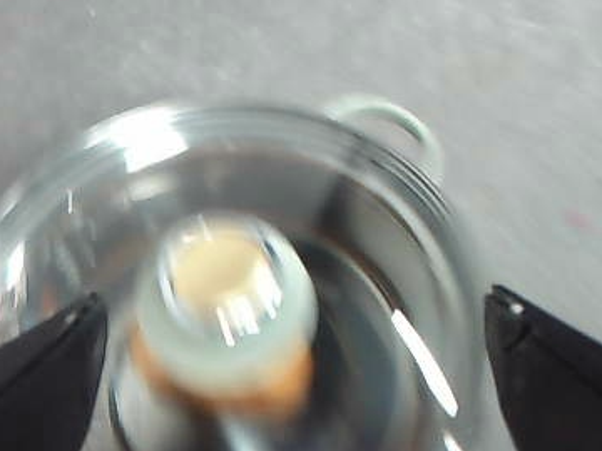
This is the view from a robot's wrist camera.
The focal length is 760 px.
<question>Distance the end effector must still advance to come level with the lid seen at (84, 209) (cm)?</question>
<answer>21.6 centimetres.</answer>
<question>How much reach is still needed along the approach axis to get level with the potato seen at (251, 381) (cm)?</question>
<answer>12.9 centimetres.</answer>
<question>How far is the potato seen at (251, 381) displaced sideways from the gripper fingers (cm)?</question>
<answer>1.7 centimetres left.</answer>
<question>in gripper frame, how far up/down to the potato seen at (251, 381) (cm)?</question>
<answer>11.0 centimetres down.</answer>
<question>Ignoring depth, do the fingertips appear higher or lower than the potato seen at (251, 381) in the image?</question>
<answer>Higher.</answer>
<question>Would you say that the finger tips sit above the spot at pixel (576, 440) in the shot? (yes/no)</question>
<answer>Yes.</answer>
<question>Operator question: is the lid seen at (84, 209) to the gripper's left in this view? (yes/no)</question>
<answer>Yes.</answer>
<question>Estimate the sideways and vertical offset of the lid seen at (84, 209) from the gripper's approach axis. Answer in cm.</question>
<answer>10.1 centimetres left and 7.6 centimetres down.</answer>
